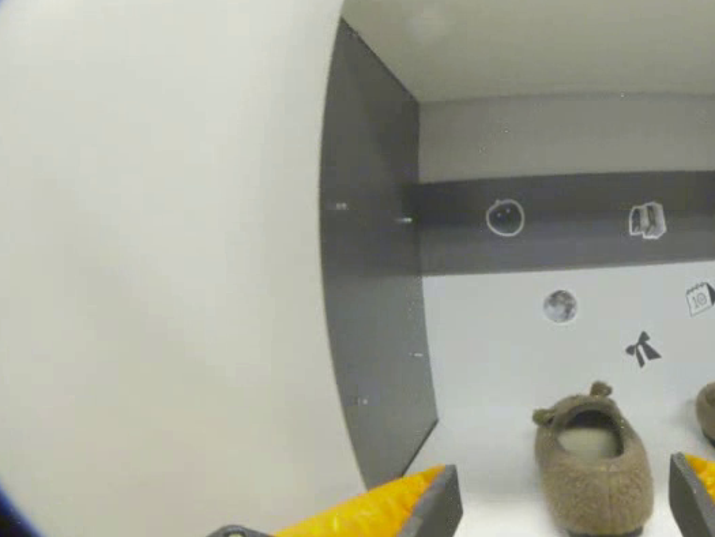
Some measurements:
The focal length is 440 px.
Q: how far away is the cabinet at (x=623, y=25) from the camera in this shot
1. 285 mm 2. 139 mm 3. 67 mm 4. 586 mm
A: 1
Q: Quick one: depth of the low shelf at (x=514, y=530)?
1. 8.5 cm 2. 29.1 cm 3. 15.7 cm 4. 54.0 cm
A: 2
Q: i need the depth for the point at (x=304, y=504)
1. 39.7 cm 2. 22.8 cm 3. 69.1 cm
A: 2
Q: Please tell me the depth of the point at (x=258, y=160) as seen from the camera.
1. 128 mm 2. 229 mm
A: 2
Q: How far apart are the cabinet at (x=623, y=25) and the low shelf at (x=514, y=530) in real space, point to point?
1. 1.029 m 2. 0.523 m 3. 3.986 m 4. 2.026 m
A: 2
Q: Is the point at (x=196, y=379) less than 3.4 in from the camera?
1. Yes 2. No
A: 2
